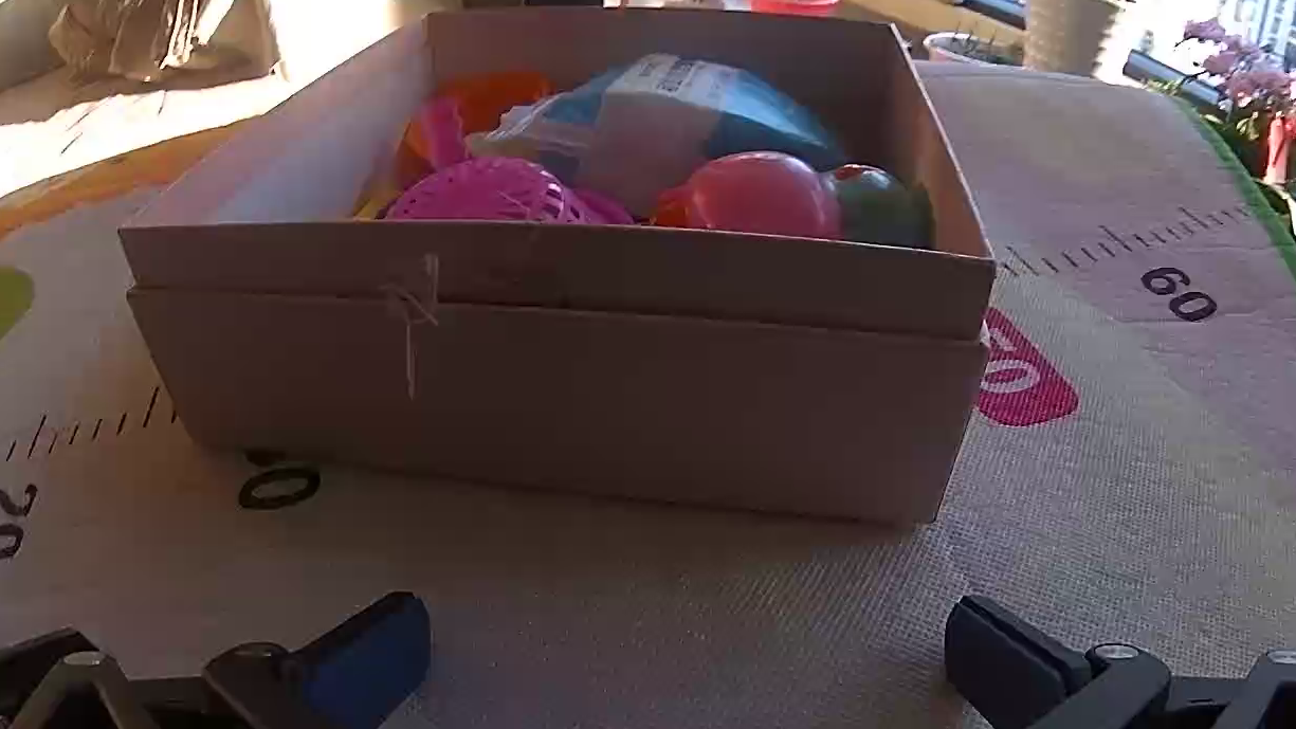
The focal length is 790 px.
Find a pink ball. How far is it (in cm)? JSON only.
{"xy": [748, 194], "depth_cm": 18.7}
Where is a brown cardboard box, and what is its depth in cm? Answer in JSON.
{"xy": [672, 365], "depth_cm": 15.2}
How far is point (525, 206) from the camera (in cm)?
17.8
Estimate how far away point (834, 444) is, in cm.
16.1
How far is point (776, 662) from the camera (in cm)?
14.9
